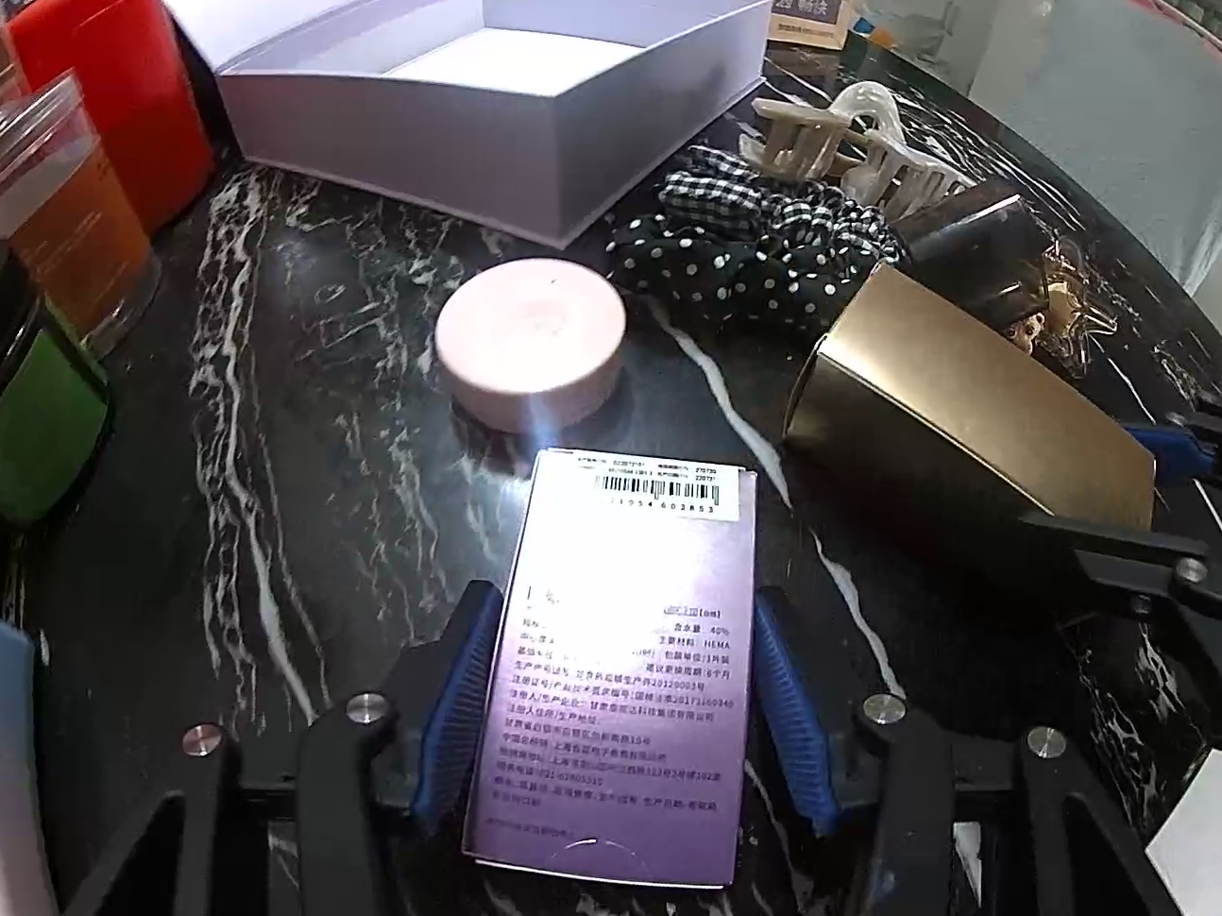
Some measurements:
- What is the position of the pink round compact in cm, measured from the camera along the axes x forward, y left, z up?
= (14.3, 2.3, 2.7)
